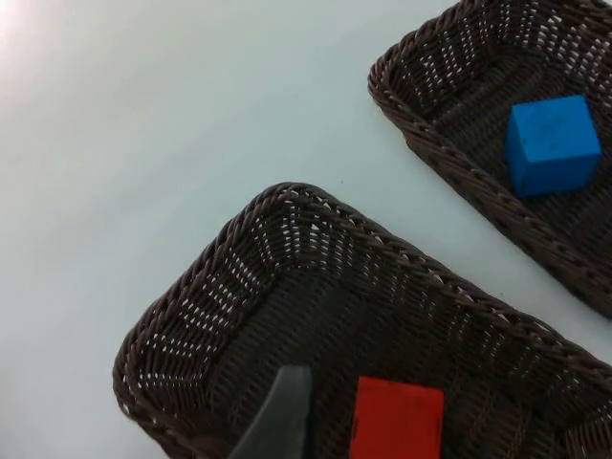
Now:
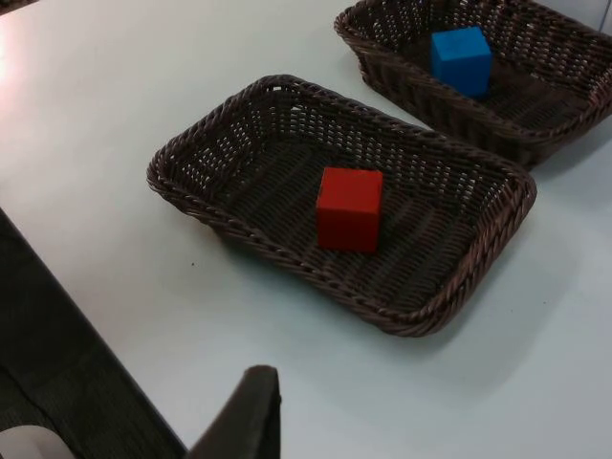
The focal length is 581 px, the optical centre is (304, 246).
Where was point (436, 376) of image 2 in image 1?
out of view
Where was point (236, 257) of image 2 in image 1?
out of view
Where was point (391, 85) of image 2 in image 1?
[448, 175]
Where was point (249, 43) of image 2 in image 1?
[250, 65]
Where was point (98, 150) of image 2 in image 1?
[59, 265]
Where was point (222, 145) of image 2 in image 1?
[217, 297]
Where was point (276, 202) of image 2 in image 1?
hidden
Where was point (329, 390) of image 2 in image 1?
out of view
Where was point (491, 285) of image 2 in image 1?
out of view
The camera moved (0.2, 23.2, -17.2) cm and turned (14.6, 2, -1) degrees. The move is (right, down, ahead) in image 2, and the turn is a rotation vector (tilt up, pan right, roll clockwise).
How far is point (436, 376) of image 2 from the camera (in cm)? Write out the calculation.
In image 1: out of view, so can't triangulate
Depth ~ 42.7 cm
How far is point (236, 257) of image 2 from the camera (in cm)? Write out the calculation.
In image 1: out of view, so can't triangulate
Depth ~ 51.3 cm
